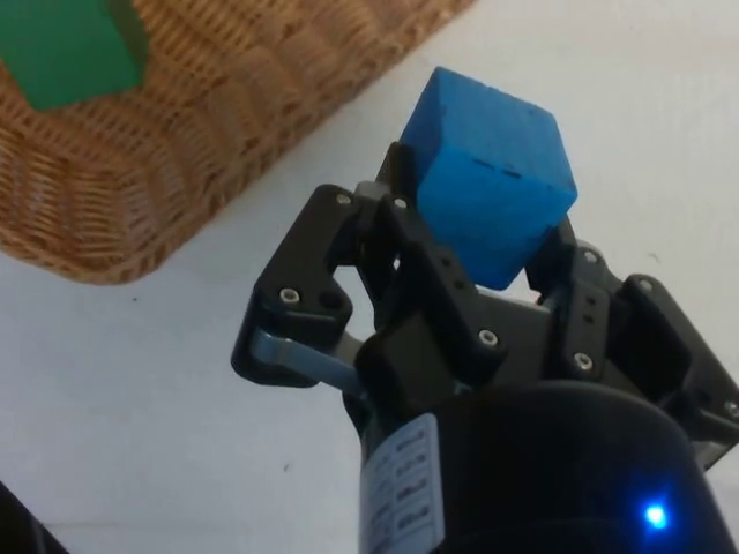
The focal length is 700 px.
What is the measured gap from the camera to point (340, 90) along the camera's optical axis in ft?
1.05

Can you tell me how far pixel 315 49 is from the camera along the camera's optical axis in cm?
33.0

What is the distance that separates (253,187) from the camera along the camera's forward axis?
1.382 feet

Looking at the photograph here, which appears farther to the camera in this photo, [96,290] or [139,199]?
[96,290]

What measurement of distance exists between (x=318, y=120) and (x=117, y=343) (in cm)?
25.0

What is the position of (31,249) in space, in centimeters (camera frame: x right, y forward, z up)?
(-17.0, 35.4, 2.0)

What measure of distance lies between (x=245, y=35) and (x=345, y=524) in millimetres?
495

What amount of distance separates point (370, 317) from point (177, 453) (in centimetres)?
20.8

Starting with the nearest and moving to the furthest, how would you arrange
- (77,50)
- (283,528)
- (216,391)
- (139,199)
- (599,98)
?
(77,50) → (139,199) → (599,98) → (216,391) → (283,528)

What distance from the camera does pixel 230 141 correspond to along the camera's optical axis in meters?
0.35

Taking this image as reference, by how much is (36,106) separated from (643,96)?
324mm

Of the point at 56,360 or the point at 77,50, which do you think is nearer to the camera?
the point at 77,50

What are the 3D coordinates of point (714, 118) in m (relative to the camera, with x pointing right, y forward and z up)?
(0.208, 0.432, 0.104)

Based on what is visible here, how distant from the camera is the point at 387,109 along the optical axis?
1.306 ft

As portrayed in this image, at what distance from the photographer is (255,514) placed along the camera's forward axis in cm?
65.7

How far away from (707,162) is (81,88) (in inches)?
14.59

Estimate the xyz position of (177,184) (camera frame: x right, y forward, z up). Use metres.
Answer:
(-0.101, 0.366, 0.055)

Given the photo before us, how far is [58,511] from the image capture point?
61.3 cm

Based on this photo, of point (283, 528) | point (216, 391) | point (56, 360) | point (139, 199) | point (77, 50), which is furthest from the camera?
point (283, 528)

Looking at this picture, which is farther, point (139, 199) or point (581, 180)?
point (581, 180)

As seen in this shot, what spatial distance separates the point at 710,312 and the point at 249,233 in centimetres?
36.0

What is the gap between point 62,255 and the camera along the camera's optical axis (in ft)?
1.19

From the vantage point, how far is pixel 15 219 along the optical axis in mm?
353
